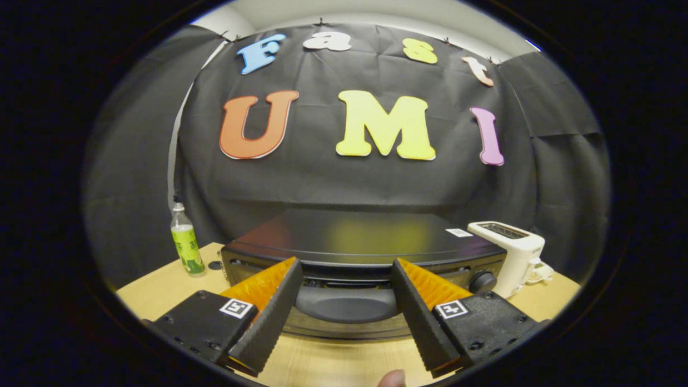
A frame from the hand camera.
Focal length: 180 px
Between the toaster oven at pixel <359, 243> and the door handle at pixel <345, 303>, which is at greater depth? -> toaster oven
Between the round knob at pixel <482, 282> and point <419, 118>, which is at greater depth? -> point <419, 118>
Between point <464, 316> and point <310, 120>, which is at greater depth? -> point <310, 120>
Between point <433, 136> and point <221, 285>, which is at greater depth? -> point <433, 136>
Distance from camera to point <330, 66>: does it exceed 100 cm? Return a boolean. -> False
Please report the distance between the lens and point <235, 101>. Give it in centimeters. -> 55
Please determine how far apart the toaster oven at pixel <359, 243> and the door handle at pixel <345, 303> are. Give it in centimeters. -> 9
